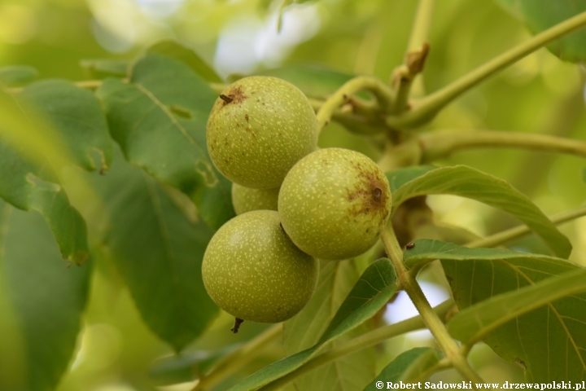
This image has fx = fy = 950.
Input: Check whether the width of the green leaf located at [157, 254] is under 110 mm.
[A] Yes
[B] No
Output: A
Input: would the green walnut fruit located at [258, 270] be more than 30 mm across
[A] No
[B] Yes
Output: B
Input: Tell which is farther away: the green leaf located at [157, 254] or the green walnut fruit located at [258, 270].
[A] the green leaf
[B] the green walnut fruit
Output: A
